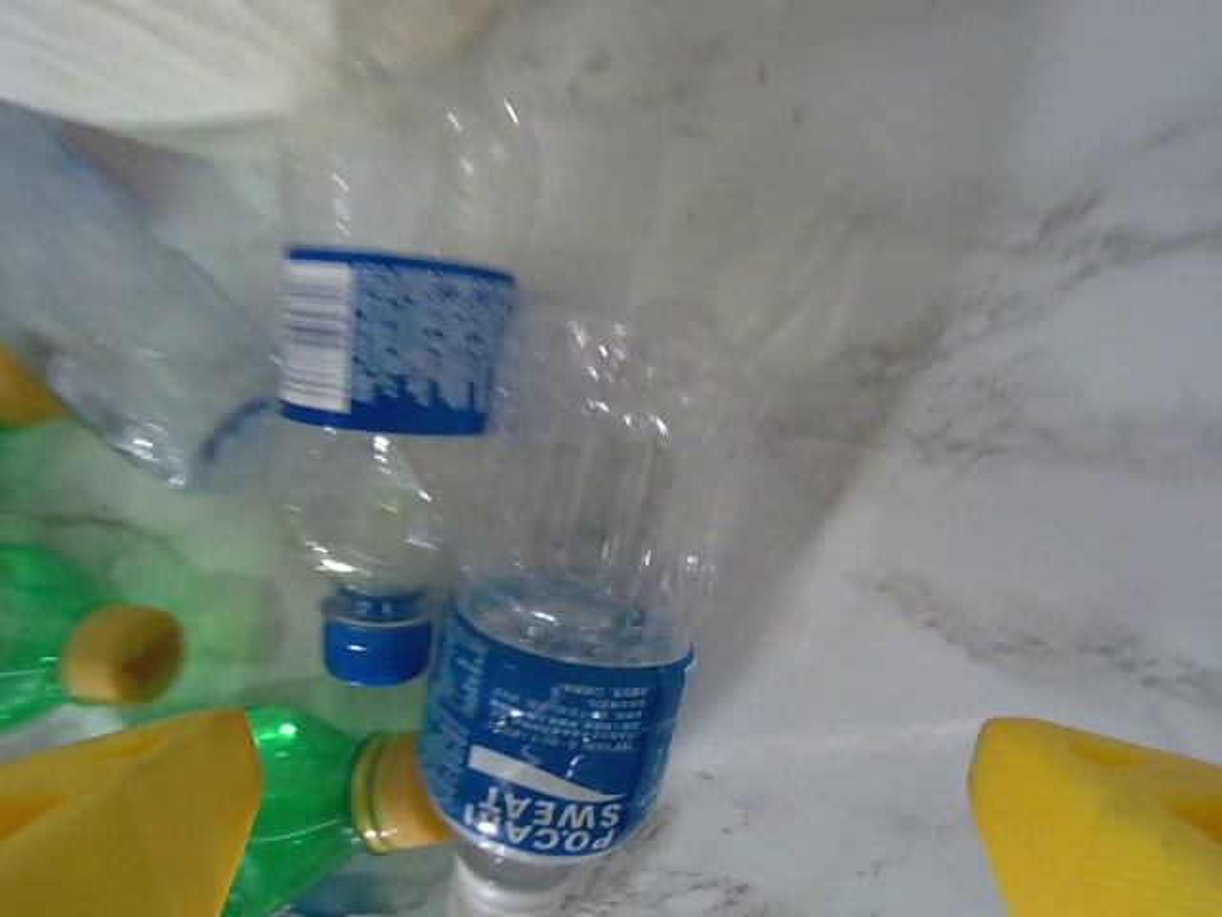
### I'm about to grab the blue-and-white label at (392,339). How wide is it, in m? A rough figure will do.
0.05 metres

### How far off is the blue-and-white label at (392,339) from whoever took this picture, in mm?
174 millimetres

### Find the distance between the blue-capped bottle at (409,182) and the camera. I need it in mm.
226 millimetres

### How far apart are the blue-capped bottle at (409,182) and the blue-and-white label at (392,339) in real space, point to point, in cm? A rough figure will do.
8 centimetres

